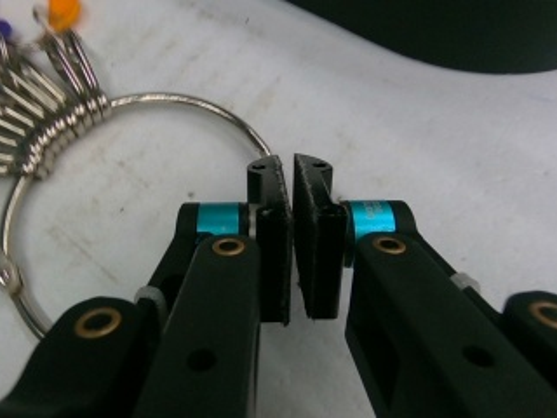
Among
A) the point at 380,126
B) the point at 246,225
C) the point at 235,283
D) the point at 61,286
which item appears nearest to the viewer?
the point at 235,283

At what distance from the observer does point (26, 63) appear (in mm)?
125

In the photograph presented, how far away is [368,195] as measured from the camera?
0.387ft

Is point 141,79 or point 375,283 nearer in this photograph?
point 375,283

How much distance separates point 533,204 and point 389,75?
6.3 centimetres

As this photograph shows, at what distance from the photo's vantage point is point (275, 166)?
93 mm

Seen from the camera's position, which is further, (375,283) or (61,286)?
(61,286)

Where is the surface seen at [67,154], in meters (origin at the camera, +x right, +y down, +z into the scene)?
(-0.070, -0.018, 0.122)

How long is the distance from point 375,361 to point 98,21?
15.7cm

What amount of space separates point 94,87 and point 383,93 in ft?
0.33

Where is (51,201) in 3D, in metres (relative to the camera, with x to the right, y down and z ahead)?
(-0.071, -0.002, 0.114)

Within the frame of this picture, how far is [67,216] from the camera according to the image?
112 millimetres

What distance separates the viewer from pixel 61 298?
10.2 centimetres

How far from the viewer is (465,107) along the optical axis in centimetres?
13.3

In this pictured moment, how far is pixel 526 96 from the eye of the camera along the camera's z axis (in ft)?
0.45

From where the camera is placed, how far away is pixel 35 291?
0.337 feet

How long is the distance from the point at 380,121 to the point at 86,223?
0.330ft
